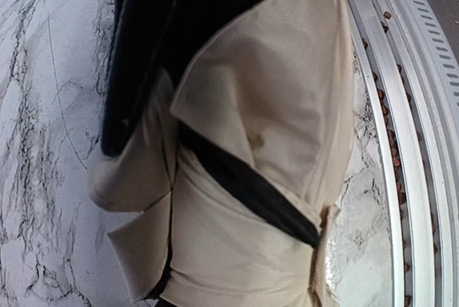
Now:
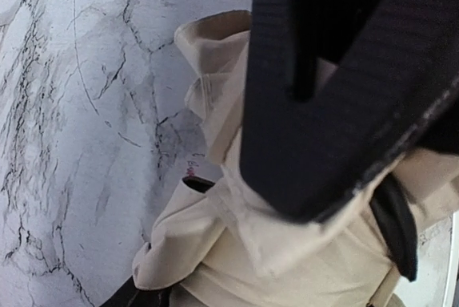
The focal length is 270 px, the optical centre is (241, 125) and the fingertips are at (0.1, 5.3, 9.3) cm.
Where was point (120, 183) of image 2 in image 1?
[111, 221]
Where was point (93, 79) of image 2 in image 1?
[80, 143]
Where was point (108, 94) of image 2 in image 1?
[93, 155]
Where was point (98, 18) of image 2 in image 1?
[77, 92]
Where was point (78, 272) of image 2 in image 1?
[87, 293]
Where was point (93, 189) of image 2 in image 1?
[91, 228]
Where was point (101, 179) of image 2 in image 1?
[96, 220]
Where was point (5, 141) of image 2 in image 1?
[16, 197]
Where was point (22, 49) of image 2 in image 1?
[18, 120]
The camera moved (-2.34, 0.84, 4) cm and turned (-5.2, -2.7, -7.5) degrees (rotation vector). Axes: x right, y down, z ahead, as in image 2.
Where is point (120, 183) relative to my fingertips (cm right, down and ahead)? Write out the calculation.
Same point in image 1: (111, 221)
Lens distortion: too large to triangulate
Depth by eye: about 11.7 cm
Right of the camera: about -5.7 cm
Down from the camera: about 2.7 cm
From the fingertips = (right, down, depth) - fingertips = (-5.7, 2.7, 11.7) - (0.1, 5.3, 9.3) = (-5.8, -2.6, 2.4) cm
Is that point where the fingertips would close? no
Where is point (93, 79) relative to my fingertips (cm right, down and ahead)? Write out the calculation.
Same point in image 1: (80, 143)
Lens distortion: too large to triangulate
Depth by eye: about 13.1 cm
Right of the camera: about -8.1 cm
Down from the camera: about -2.5 cm
From the fingertips = (right, down, depth) - fingertips = (-8.1, -2.5, 13.1) - (0.1, 5.3, 9.3) = (-8.2, -7.8, 3.8) cm
Is that point where the fingertips would close? no
